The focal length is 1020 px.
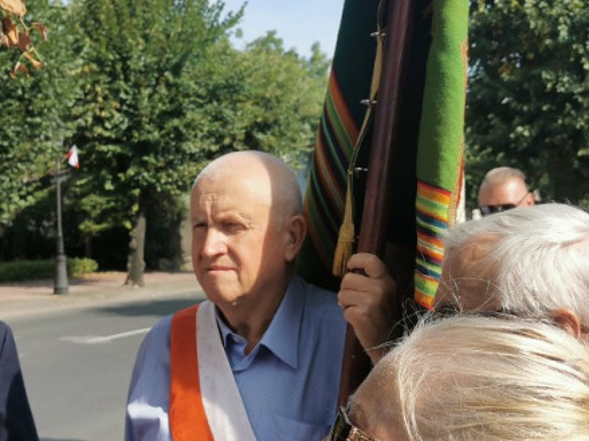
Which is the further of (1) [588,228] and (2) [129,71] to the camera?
(2) [129,71]

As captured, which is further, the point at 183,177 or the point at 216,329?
the point at 183,177

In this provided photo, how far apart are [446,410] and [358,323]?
59 centimetres

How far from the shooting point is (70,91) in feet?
73.5

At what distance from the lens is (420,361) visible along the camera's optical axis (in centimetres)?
135

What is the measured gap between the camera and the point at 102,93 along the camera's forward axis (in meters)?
26.9

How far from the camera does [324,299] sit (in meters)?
2.47

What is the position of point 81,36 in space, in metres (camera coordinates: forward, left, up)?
(24.65, 5.11, 4.37)

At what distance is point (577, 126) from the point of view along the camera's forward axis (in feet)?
57.0

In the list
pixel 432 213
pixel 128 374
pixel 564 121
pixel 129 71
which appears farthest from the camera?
pixel 129 71

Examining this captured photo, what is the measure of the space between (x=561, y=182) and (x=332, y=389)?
54.9 feet

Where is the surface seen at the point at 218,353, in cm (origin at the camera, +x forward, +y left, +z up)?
(243, 18, -32)

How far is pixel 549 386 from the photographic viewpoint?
128 centimetres

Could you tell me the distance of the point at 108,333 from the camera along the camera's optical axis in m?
18.4

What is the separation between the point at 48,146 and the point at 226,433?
20.5 meters

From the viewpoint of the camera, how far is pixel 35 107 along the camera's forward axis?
2116 centimetres

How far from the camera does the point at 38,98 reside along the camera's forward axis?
69.2 ft

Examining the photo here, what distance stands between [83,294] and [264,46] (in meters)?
17.3

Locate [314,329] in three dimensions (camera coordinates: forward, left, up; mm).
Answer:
(2425, -47, -258)

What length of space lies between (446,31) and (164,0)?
2701 centimetres

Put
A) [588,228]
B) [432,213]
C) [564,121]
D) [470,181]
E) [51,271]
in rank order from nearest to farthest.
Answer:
[432,213]
[588,228]
[564,121]
[470,181]
[51,271]

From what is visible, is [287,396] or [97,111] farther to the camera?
[97,111]

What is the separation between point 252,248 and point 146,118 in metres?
25.3
